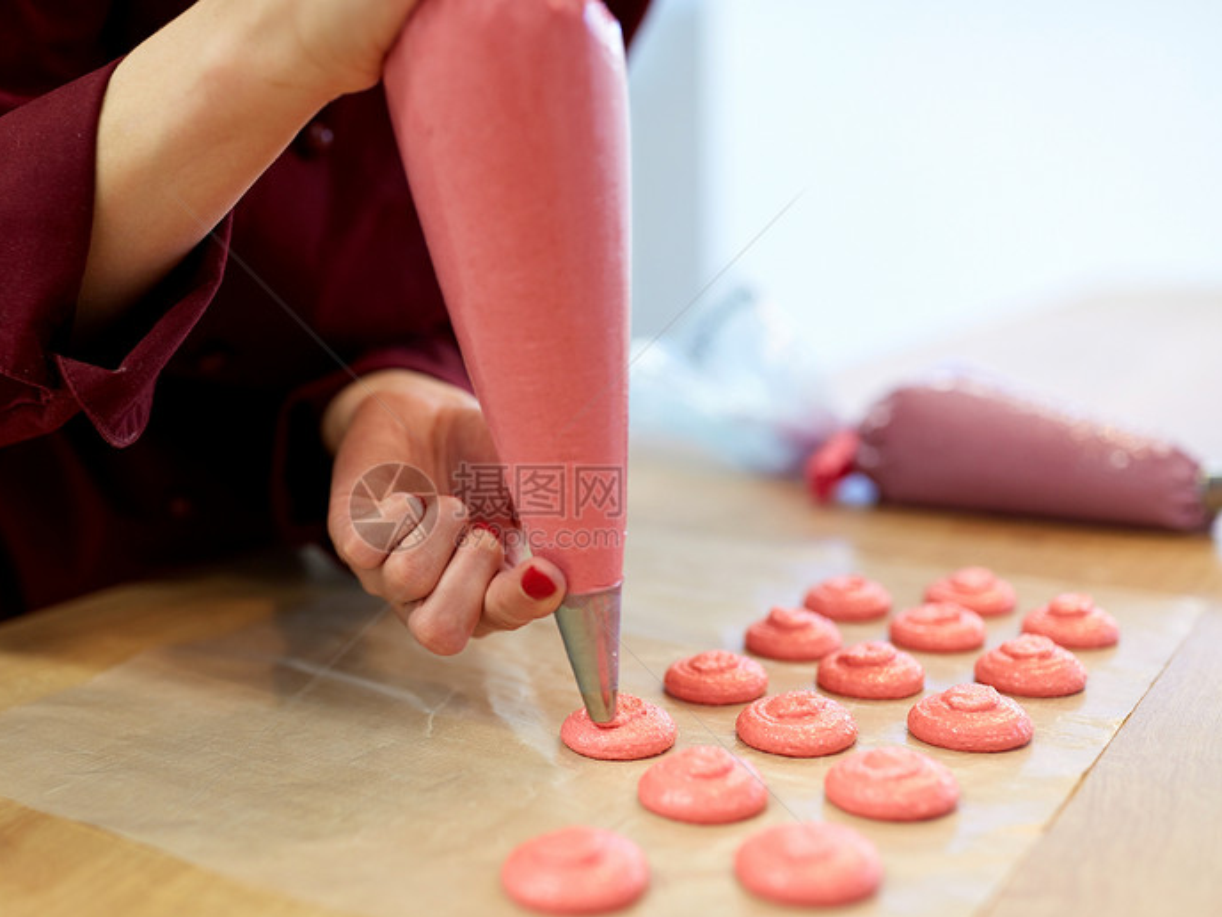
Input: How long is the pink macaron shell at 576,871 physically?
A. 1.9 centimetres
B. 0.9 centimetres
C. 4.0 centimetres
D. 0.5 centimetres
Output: C
